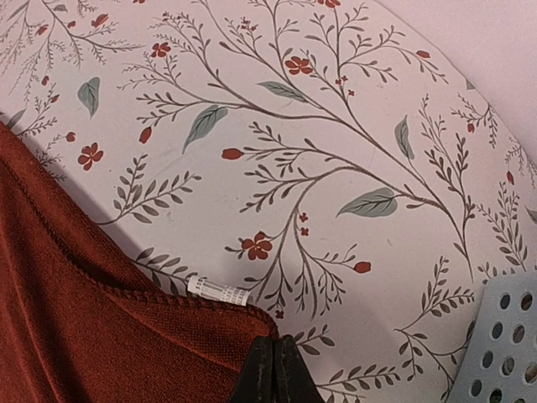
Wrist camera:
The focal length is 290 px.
**Question:** How far must I push the gripper forward so the fingertips line up with the small white label at (200, 285) in mm? Roughly is fine.
**Answer:** Around 33 mm

**Question:** What's the spacing between the jaw tips and the reddish-brown towel at (90, 333) in mm? Roughly is fine.
**Answer:** Around 94 mm

**Question:** From the jaws, how far left or right is the small white label at (200, 285) in mm? Roughly is fine.
**Answer:** Left by 33 mm

